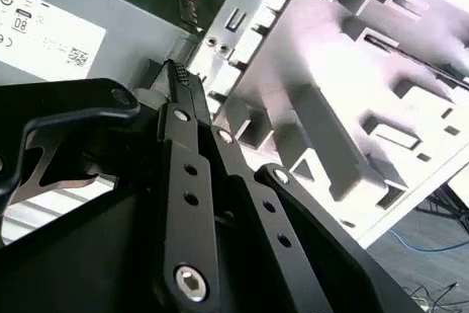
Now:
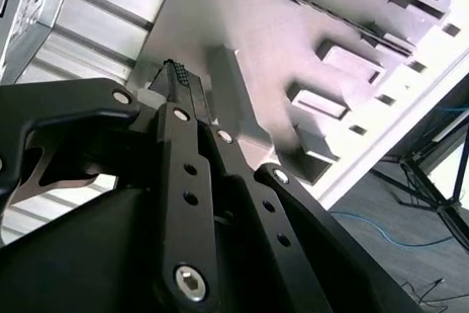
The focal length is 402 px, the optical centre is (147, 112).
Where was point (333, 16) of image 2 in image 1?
[416, 62]
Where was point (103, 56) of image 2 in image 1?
hidden
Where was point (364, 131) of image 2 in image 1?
[428, 158]
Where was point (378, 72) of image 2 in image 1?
[451, 108]
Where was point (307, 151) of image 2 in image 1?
[384, 179]
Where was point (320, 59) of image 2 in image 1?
[399, 97]
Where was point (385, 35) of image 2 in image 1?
[464, 79]
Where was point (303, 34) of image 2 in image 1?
[384, 75]
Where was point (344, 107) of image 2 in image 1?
[416, 139]
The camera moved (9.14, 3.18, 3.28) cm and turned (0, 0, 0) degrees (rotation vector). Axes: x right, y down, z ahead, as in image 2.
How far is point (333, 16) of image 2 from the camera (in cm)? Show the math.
In image 1: (416, 62)
Lens distortion: small
Without the rotation = (416, 62) rotated by (0, 0, 0) degrees = (416, 62)
Shift in x = 416 - 333 = 83 px
Pixels from centre = 416 - 147 = 269 px
Depth = (focal length × move right - pixels from centre × move ahead) / shift = (402 × 9.14 - 269 × 3.28) / 83 = (3674.28 - 882.32) / 83 = 2791.96 / 83 = 33.6 cm
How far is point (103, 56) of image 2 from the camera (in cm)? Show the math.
In image 1: hidden, so can't triangulate
Depth ≈ 37.3 cm
